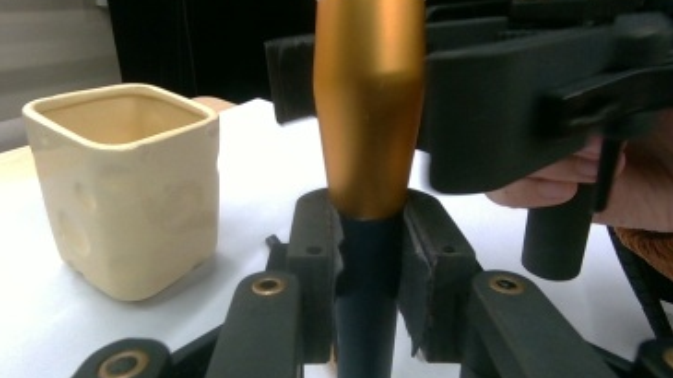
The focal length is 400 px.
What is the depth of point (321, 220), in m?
0.08
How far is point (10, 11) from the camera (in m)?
1.21
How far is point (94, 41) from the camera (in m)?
1.48
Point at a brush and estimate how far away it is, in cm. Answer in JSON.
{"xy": [367, 67], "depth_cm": 6.6}
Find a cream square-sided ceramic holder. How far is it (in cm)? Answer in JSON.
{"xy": [115, 216], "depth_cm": 20.6}
